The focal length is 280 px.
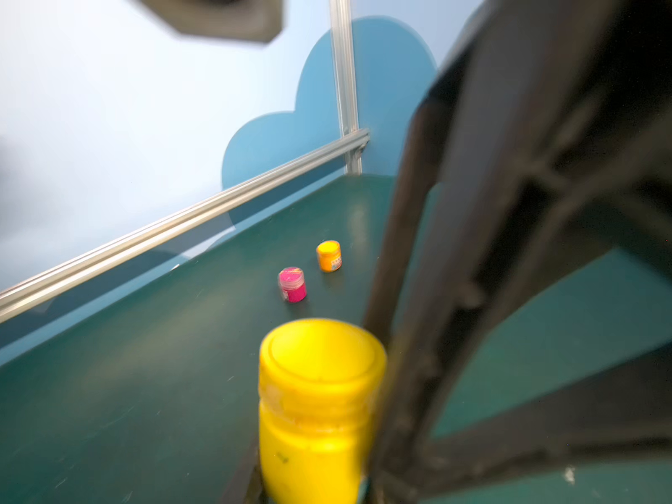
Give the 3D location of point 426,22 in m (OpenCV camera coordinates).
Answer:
(0.169, -0.410, 0.595)

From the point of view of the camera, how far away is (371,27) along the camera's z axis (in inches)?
26.00

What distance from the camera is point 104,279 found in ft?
1.409

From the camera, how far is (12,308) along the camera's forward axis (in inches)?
13.25

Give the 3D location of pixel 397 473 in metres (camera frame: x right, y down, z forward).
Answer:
(0.015, 0.051, 0.067)

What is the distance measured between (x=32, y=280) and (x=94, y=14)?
35.6 centimetres

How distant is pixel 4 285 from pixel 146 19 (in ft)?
1.378

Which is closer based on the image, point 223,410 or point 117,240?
point 223,410

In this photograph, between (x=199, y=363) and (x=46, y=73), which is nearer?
(x=199, y=363)

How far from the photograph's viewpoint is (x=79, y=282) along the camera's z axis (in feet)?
1.275

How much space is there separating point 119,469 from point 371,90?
0.780 metres

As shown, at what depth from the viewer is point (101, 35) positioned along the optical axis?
1.282 feet

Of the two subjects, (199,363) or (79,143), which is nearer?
(199,363)

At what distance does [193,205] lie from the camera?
51.2 cm

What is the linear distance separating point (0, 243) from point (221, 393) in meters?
0.385

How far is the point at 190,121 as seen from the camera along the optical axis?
1.648ft

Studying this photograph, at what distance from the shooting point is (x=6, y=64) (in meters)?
0.329
